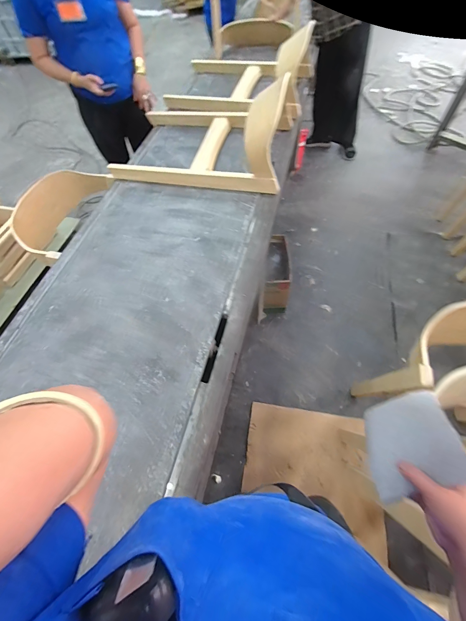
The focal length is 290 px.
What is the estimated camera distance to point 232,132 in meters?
1.381

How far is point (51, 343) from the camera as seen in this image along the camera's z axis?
0.870 m

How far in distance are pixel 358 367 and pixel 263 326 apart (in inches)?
21.22

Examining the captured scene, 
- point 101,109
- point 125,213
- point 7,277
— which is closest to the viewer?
point 125,213

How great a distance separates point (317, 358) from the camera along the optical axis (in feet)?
5.127

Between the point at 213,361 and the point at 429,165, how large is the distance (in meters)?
2.506

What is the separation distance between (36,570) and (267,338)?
146.1cm

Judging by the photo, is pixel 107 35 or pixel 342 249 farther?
pixel 342 249

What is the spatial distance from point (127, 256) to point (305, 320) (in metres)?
1.024

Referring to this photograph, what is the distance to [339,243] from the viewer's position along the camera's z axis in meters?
1.929

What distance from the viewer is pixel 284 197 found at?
2109 millimetres

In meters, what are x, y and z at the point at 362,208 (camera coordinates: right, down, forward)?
(0.920, -0.721, 2.053)

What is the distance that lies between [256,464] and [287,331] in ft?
2.260

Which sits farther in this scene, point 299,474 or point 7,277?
point 7,277

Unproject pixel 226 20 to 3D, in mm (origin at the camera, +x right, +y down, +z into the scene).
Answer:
(-40, -1790, 1786)

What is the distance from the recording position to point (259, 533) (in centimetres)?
27.3

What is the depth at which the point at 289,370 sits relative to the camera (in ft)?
5.029

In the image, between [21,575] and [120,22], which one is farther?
[120,22]

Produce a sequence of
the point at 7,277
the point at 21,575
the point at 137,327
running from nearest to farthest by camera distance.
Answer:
the point at 21,575 < the point at 137,327 < the point at 7,277

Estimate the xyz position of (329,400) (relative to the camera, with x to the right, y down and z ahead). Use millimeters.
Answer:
(492, 456, 1472)

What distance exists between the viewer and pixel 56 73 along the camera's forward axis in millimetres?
1249

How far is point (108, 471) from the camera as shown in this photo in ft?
2.220

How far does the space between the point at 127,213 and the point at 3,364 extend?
657mm
